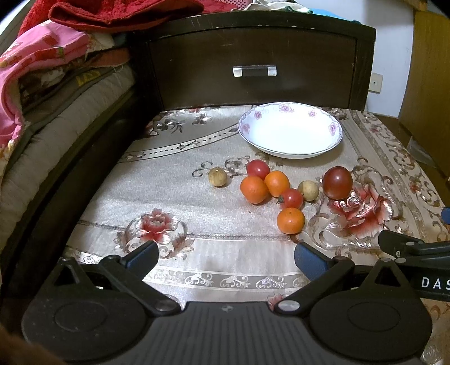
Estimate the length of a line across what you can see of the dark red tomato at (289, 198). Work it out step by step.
Physical span ≈ 3.1 cm
Endpoints: (277, 198), (303, 198)
Span in pixels = 303 − 277 = 26 px
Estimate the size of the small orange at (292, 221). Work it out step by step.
Physical span ≈ 3.2 cm
Endpoints: (276, 221), (305, 221)
Span in pixels = 305 − 276 = 29 px
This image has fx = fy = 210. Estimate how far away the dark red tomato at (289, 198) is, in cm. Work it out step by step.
Distance from the camera = focal length × physical span ÷ span in pixels = 210 × 3.1 ÷ 26 = 25.0 cm
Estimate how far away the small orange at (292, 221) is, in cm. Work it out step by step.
Distance from the camera = focal length × physical span ÷ span in pixels = 210 × 3.2 ÷ 29 = 23.2 cm
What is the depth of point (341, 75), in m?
0.357
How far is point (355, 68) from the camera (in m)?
0.333
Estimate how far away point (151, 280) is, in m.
0.200
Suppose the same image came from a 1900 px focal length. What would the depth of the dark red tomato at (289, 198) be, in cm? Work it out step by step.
Distance from the camera = focal length × physical span ÷ span in pixels = 1900 × 3.1 ÷ 26 = 226.5 cm
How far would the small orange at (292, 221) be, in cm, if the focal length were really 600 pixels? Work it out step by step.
Distance from the camera = focal length × physical span ÷ span in pixels = 600 × 3.2 ÷ 29 = 66.2 cm
